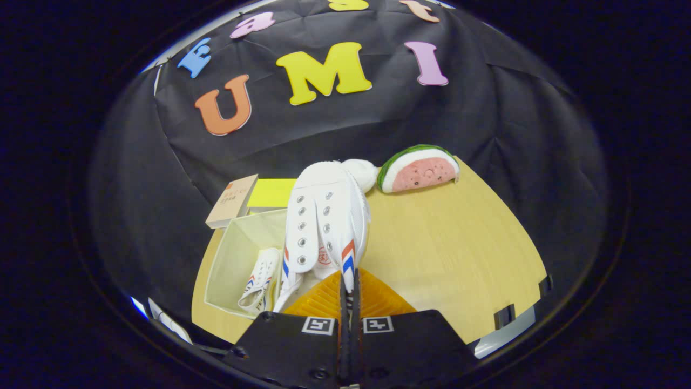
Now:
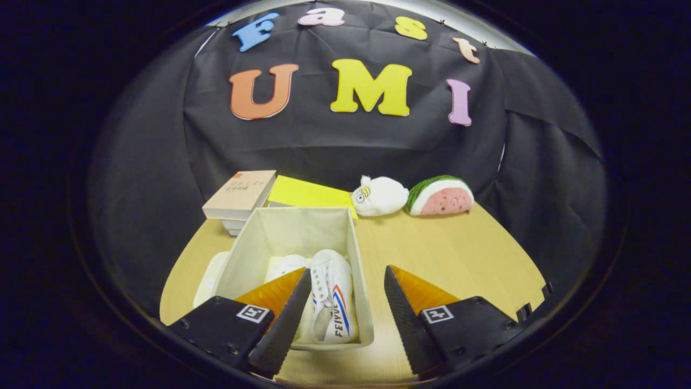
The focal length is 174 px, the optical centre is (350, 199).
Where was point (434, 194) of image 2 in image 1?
[402, 169]
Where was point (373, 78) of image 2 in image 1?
[322, 62]
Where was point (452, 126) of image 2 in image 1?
[426, 88]
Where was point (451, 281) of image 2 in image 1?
[413, 265]
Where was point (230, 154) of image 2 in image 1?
[221, 167]
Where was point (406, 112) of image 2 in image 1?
[368, 86]
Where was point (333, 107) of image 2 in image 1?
[293, 101]
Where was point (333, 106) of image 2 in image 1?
[293, 101]
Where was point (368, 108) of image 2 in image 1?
[327, 92]
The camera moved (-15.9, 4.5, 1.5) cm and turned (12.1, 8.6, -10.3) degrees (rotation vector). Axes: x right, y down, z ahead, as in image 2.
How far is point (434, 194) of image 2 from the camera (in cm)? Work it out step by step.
Match in image 1: (402, 169)
Lens distortion: too large to triangulate
Depth by eye ≈ 47.3 cm
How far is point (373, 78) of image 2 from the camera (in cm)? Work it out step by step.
Match in image 1: (322, 62)
Lens distortion: too large to triangulate
Depth by eye ≈ 46.3 cm
